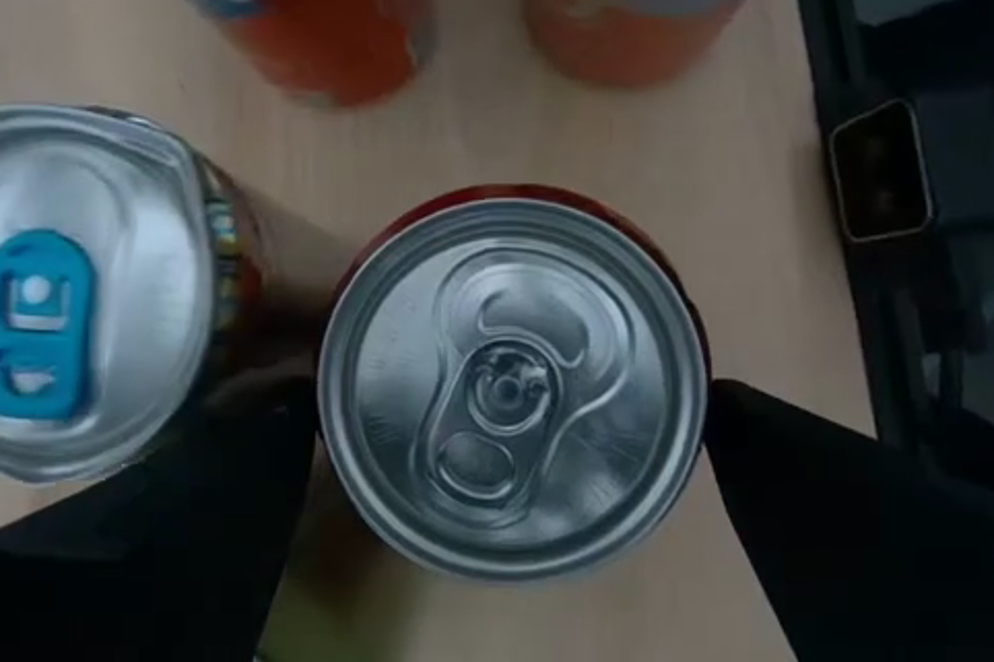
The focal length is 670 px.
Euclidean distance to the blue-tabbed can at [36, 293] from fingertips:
72 mm.
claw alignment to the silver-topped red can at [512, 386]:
Left 2 mm, up 11 mm.
